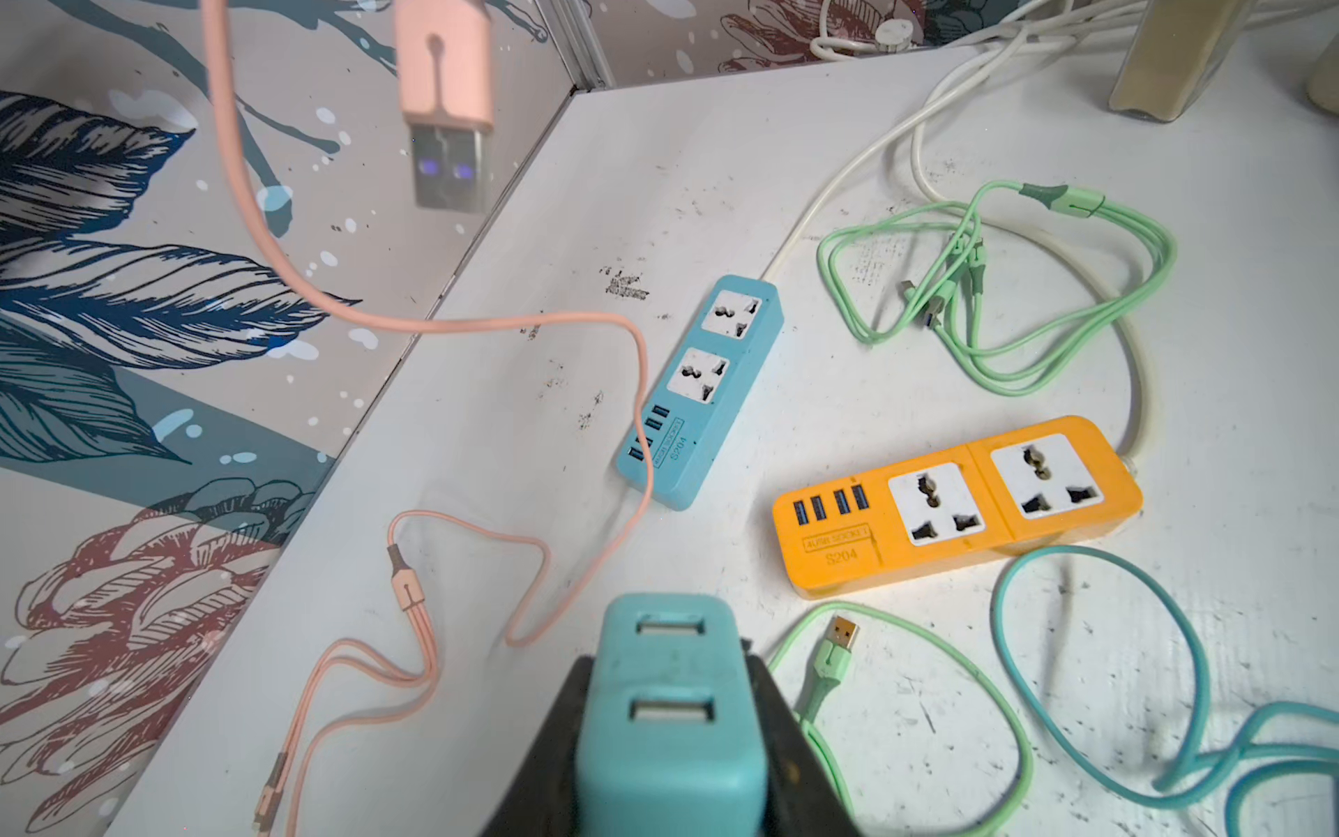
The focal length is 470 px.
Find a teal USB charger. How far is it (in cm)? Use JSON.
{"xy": [671, 754], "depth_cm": 6.1}
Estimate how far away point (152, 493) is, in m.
0.376
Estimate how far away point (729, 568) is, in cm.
28.2
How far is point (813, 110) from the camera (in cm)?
44.5
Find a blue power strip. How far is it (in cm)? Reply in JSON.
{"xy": [694, 402], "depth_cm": 30.7}
